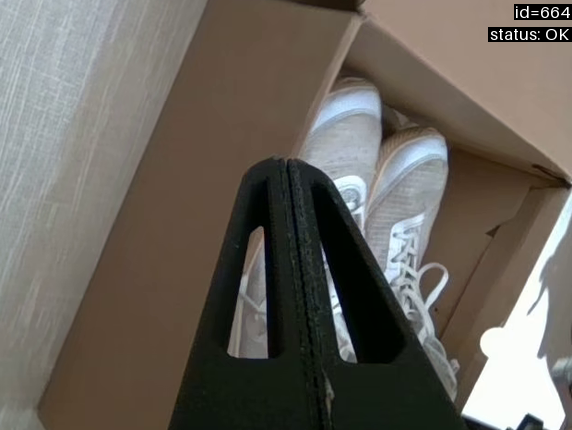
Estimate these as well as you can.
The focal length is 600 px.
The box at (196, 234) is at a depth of 31.1 centimeters.
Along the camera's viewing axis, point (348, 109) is 35.5 centimeters out.
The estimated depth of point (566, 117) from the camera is 47.7 centimeters.
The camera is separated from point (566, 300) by 88.3 centimeters.
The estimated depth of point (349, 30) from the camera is 27.5 centimeters.
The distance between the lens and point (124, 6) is 30.7 centimeters.
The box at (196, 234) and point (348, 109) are 11.8 centimeters apart.
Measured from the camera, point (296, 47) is 29.3 centimeters away.
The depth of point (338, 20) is 27.9 centimeters.
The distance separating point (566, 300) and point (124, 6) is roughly 78.2 centimeters.
